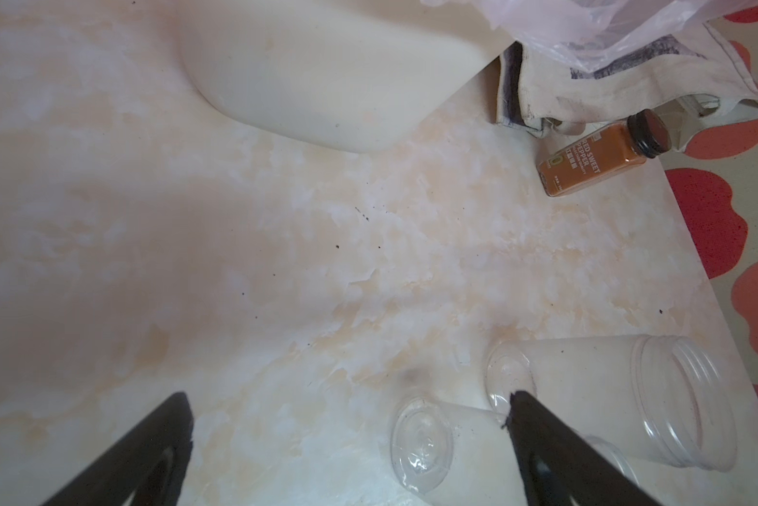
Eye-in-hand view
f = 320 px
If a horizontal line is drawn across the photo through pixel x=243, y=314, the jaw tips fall below it.
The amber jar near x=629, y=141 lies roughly 355 mm from the fingertips.
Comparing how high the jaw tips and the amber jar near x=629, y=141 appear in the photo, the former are lower.
